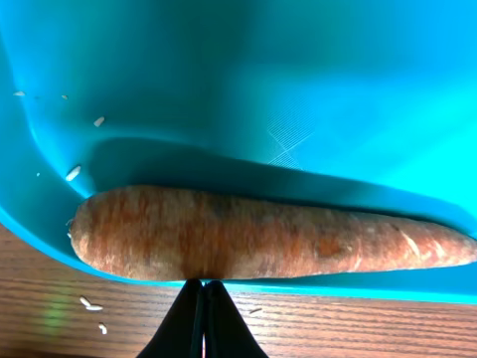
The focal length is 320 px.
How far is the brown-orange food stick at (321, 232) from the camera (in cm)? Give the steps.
Physical size ≈ 12.2 cm
Edges: (68, 232), (461, 232)
Size in pixels = 461 - 68 = 393 px
Depth = focal length × physical size / size in pixels = 320 × 12.2 / 393 = 9.9 cm
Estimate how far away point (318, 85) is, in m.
0.083
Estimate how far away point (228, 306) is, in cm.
7.4
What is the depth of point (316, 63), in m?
0.080
